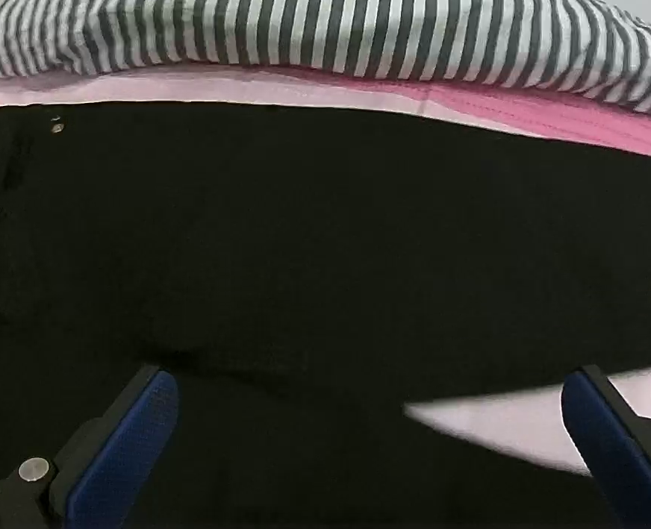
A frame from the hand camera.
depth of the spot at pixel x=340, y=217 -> 10.5 inches
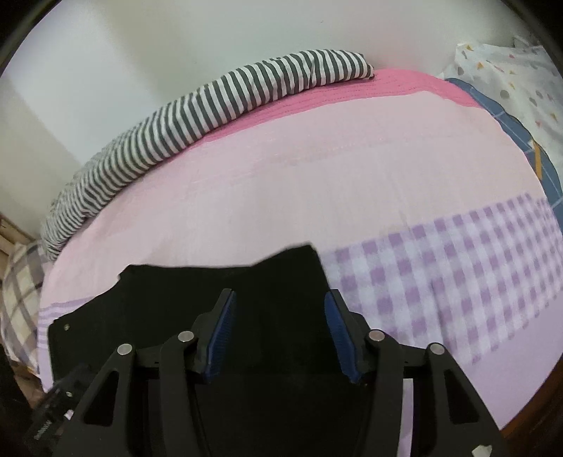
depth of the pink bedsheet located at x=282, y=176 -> 9.5 inches
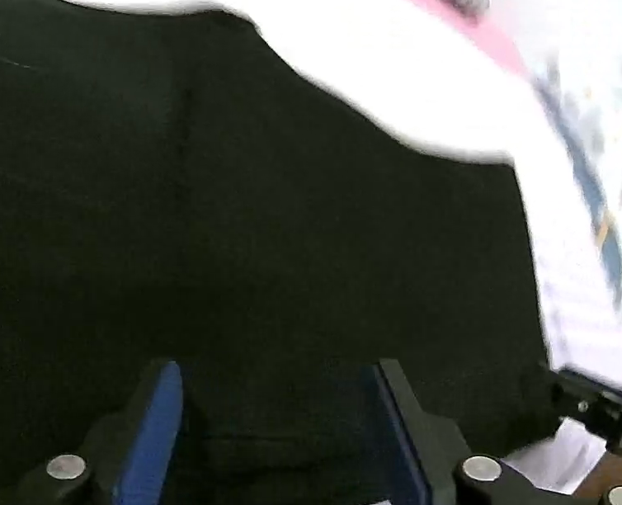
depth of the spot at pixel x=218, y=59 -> 9.2 inches
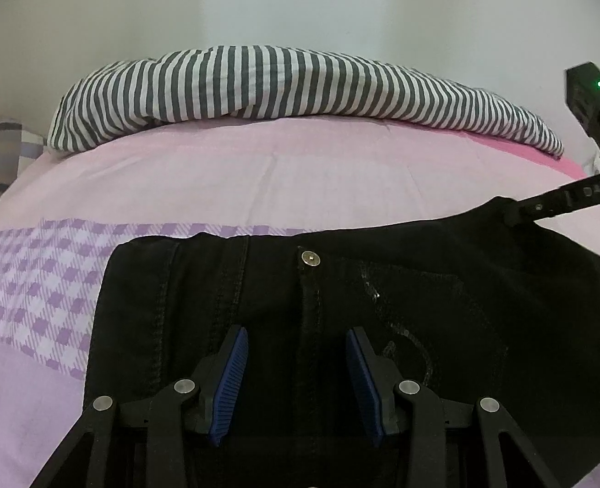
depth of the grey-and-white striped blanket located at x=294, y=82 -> 12.3 inches
